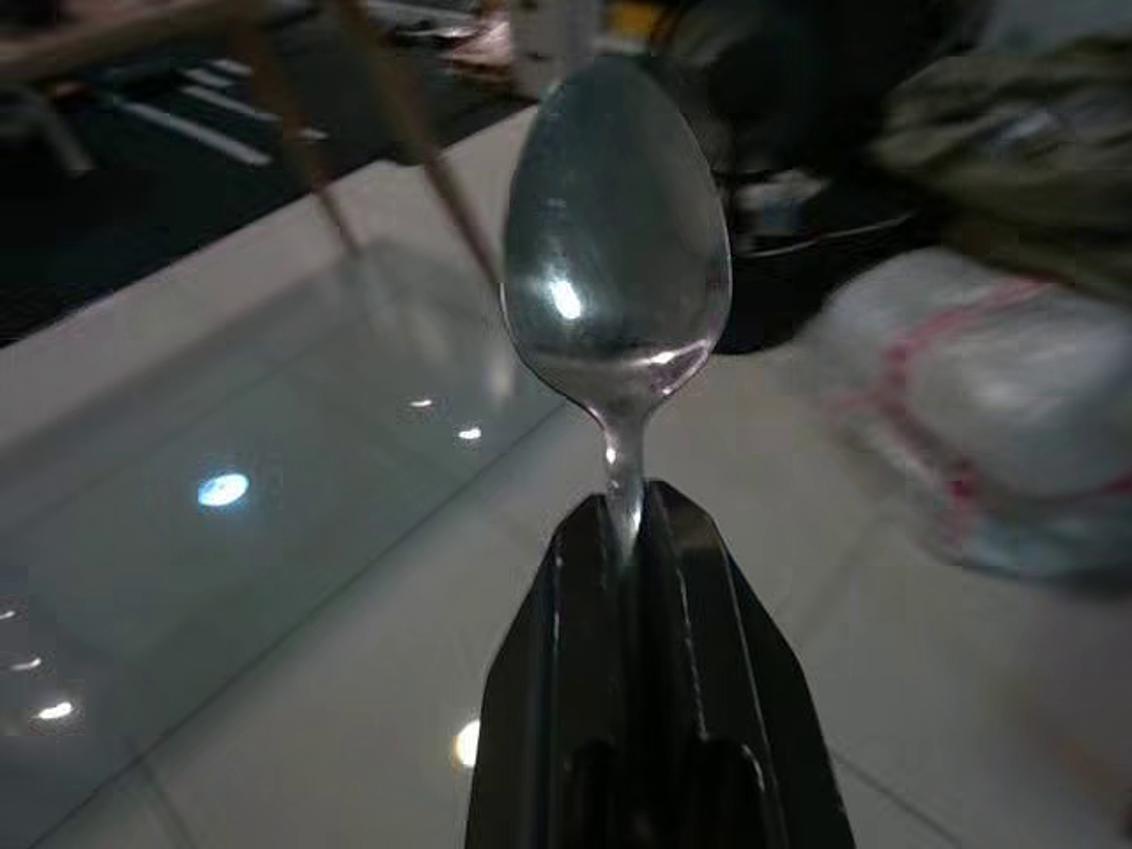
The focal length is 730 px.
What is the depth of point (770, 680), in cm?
7.1
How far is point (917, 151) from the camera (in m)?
1.015
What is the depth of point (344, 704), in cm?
91.0
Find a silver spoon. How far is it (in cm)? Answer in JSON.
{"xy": [616, 239], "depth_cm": 12.0}
